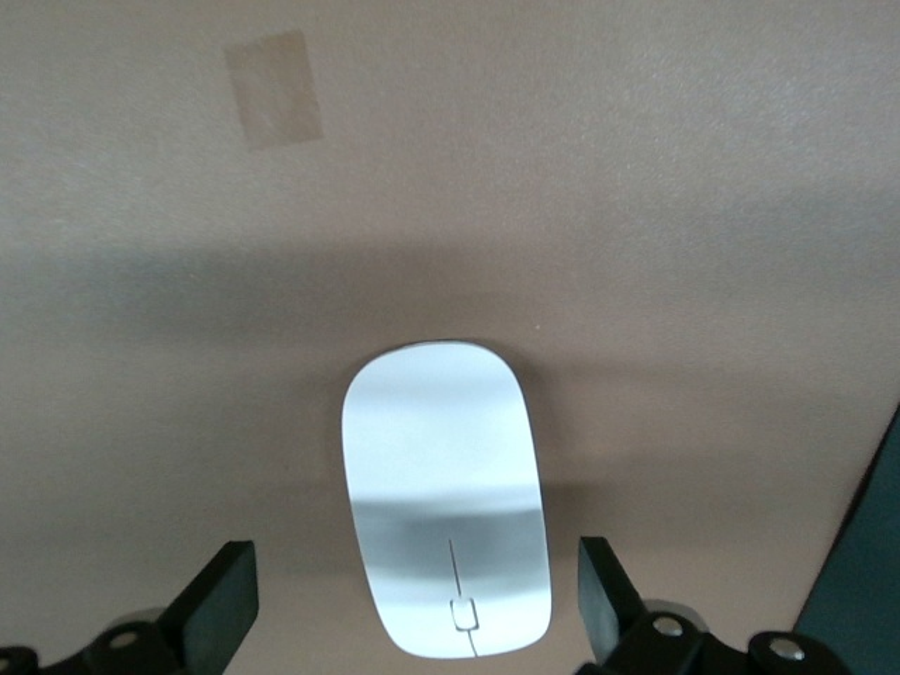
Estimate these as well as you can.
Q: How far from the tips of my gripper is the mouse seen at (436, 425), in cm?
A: About 3.8 cm straight-line.
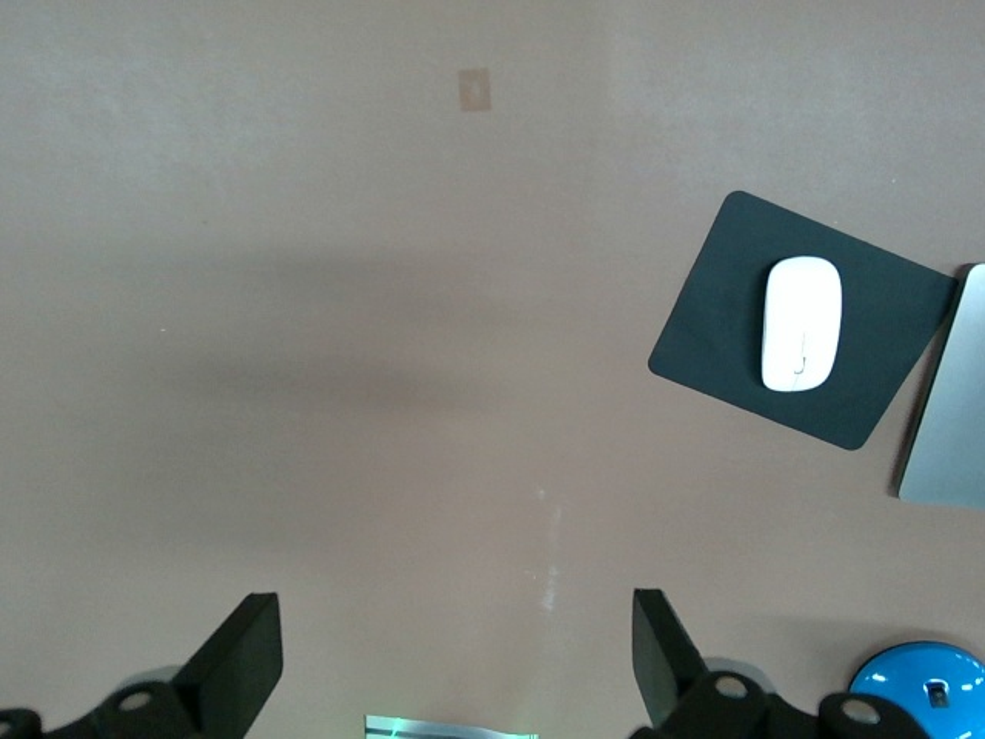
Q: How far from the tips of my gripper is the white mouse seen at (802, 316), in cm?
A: About 41.3 cm straight-line.
